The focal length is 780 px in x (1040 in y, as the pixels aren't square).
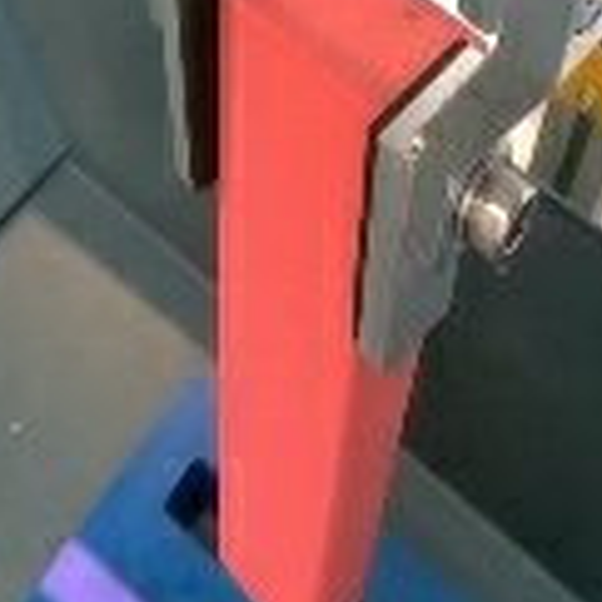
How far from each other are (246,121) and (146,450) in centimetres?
27.7

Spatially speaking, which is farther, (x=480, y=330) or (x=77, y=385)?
(x=77, y=385)

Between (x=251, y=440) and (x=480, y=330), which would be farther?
(x=480, y=330)

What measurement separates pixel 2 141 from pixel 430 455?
1.053ft

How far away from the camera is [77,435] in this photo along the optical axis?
454 mm

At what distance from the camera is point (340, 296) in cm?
14.3

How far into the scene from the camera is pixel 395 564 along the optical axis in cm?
37.4

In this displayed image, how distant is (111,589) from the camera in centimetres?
31.2

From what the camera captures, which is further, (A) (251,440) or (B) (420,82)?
(A) (251,440)

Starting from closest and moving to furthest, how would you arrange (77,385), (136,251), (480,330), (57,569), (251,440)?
(251,440) < (57,569) < (480,330) < (77,385) < (136,251)

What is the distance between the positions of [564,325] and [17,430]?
0.309 m

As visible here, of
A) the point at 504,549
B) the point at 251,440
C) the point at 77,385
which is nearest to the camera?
the point at 251,440

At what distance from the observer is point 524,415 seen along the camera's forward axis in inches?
15.81

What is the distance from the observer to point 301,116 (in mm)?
132

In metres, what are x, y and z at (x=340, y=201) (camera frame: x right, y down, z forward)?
(0.007, -0.012, 0.133)

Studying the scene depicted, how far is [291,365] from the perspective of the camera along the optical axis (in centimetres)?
16.4

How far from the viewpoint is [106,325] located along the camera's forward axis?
1.600ft

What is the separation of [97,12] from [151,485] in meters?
0.225

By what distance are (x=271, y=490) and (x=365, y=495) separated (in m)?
0.023

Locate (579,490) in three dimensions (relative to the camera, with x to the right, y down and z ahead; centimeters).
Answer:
(14.2, 7.3, 39.8)

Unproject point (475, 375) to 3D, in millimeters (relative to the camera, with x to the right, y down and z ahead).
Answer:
(91, 30, 412)

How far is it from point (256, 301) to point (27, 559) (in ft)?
1.025

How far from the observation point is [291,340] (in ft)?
0.525
